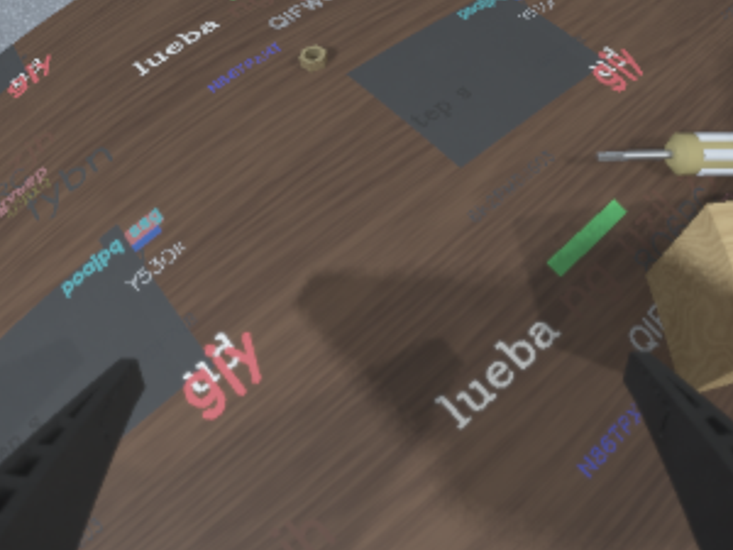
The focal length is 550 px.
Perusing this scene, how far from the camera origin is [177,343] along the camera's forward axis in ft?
0.532

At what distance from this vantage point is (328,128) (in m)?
0.193

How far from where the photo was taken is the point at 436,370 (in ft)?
0.505

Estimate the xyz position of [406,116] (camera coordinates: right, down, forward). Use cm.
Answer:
(1.4, -5.8, 19.3)

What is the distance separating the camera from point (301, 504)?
0.460 feet

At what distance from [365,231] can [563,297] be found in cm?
6.5

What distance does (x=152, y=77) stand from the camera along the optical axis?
0.213 meters

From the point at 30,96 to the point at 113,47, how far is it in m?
0.046

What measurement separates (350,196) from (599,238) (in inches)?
3.29

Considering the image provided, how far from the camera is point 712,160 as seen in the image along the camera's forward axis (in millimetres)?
165

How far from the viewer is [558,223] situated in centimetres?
17.1

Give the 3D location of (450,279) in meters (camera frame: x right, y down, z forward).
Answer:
(0.026, 0.001, 0.165)

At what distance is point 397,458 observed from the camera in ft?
0.473
